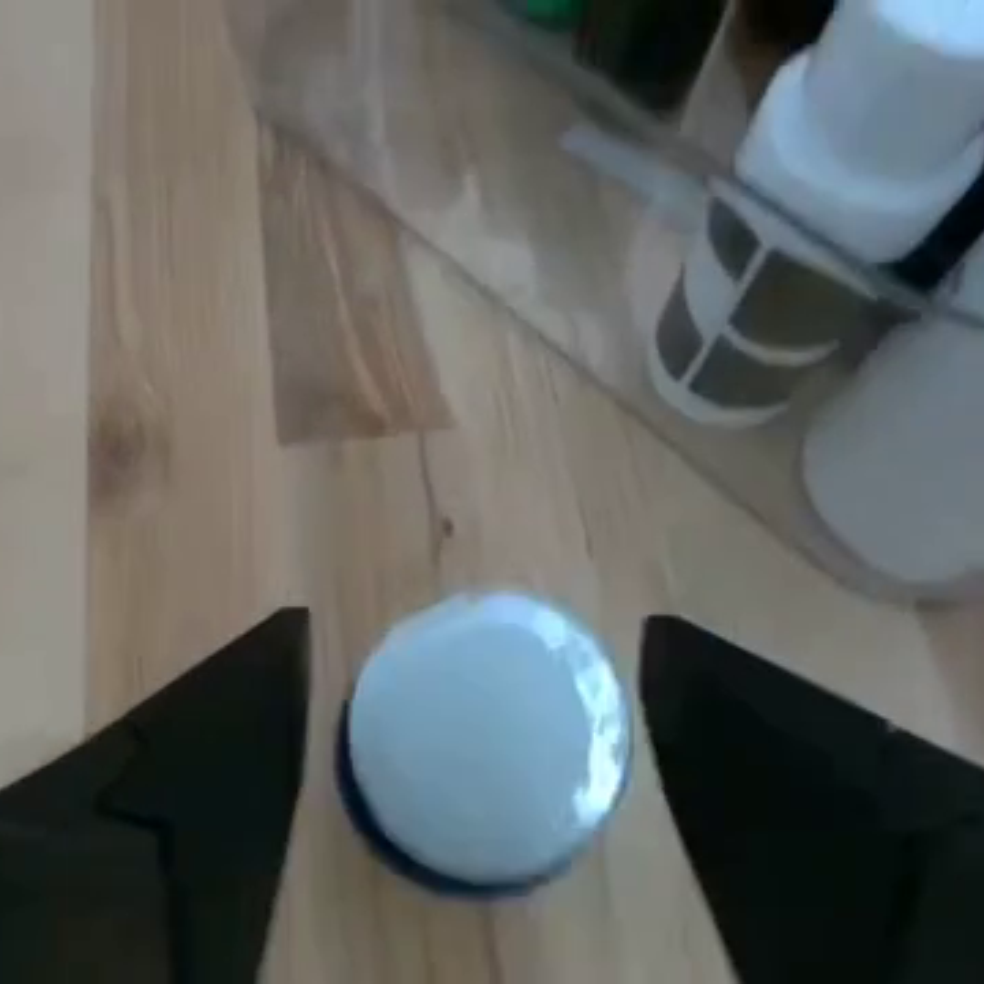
[request] width of the white cap at (490,728) in centimeters? Number only.
[reply] 2.6
[request] Work out how far the white cap at (490,728) is from the camera's viewpoint. I need it in centimeters. Number only.
[reply] 8.3
